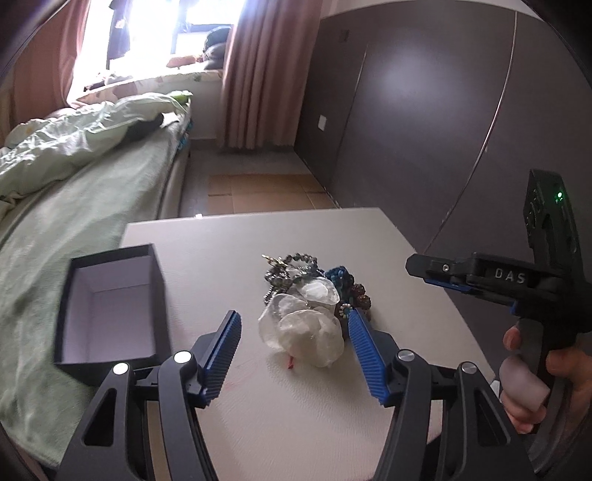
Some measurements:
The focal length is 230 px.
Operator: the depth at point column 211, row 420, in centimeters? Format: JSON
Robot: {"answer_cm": 14}
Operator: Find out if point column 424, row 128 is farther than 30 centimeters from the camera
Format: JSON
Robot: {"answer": true}
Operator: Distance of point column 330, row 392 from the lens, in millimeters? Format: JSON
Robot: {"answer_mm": 176}
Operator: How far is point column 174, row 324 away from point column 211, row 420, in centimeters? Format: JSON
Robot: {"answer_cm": 10}
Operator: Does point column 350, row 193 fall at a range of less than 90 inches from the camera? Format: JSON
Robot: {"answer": true}
